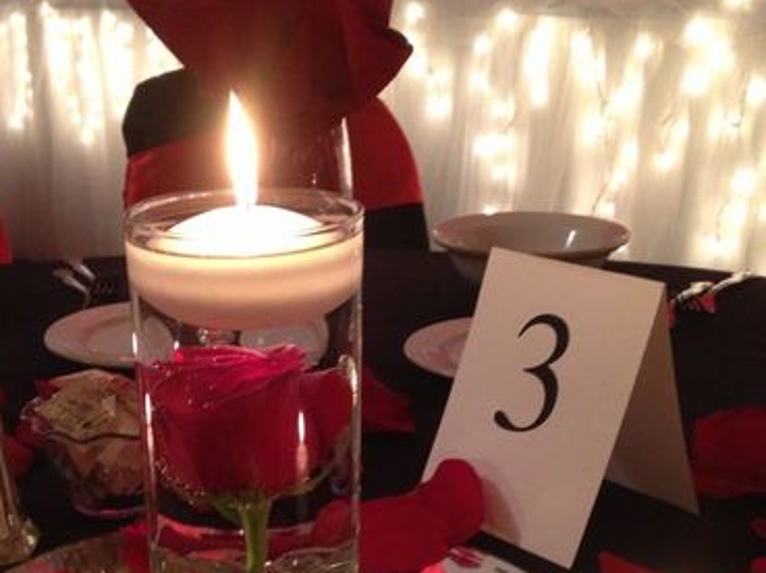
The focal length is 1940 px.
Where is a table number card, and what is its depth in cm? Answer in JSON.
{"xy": [563, 399], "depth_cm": 79.4}
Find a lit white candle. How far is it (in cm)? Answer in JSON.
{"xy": [245, 256], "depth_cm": 63.5}
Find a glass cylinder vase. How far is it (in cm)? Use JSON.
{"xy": [248, 443], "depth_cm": 63.9}
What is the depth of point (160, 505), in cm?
69.1
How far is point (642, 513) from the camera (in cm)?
81.9
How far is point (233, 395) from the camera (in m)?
0.632
